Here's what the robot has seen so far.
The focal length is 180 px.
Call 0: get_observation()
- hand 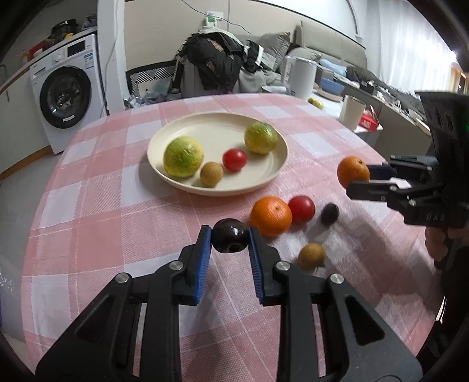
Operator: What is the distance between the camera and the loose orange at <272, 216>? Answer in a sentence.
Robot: The camera sees the loose orange at <272, 216> at a depth of 15.4 centimeters.
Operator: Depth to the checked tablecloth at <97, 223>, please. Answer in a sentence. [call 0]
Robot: The checked tablecloth at <97, 223> appears at a camera distance of 16.3 centimeters.
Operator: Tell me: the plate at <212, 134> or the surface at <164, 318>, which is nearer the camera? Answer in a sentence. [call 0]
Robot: Measured from the camera, the closer of the plate at <212, 134> and the surface at <164, 318> is the surface at <164, 318>.
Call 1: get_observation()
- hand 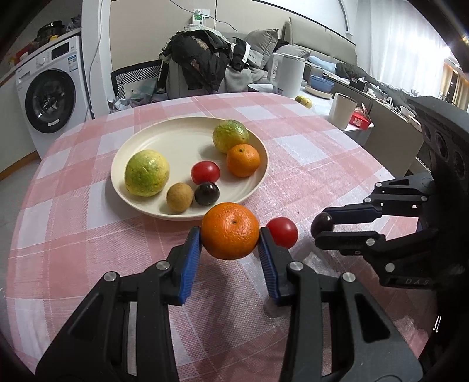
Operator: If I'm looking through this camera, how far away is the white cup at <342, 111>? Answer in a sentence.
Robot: The white cup at <342, 111> is at a depth of 54.7 centimeters.
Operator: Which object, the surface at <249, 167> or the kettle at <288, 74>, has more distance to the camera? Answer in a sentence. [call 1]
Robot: Of the surface at <249, 167> and the kettle at <288, 74>, the one with the larger depth is the kettle at <288, 74>.
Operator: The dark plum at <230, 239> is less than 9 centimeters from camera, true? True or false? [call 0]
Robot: False
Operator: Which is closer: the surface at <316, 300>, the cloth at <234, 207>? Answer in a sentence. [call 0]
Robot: The nearer to the camera, of the surface at <316, 300> and the cloth at <234, 207>, is the surface at <316, 300>.
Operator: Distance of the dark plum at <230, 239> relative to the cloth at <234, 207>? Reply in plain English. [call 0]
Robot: Straight-line distance, the cloth at <234, 207> to the dark plum at <230, 239>: 8.5 centimeters.
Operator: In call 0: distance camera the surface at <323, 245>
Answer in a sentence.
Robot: The range from the camera to the surface at <323, 245> is 16.3 centimeters.
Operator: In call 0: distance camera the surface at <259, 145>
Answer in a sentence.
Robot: The camera sees the surface at <259, 145> at a depth of 23.8 centimeters.
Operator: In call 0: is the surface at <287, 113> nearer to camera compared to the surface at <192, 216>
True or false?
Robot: False
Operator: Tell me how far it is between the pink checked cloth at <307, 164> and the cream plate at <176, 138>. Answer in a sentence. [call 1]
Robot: The pink checked cloth at <307, 164> and the cream plate at <176, 138> sit about 20.5 centimeters from each other.
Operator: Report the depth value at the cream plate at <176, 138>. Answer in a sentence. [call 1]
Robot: The depth at the cream plate at <176, 138> is 26.5 centimeters.
